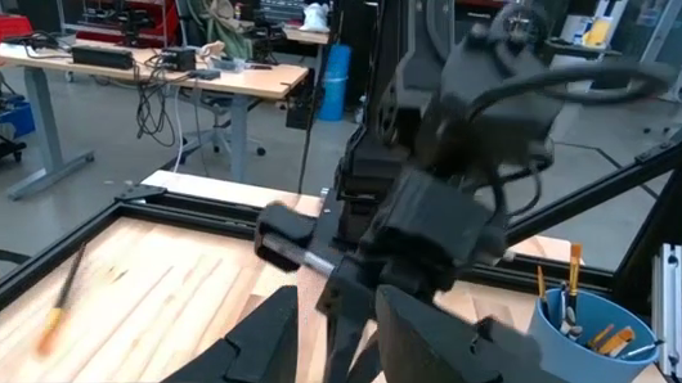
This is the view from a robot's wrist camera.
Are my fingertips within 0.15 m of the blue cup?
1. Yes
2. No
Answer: 2
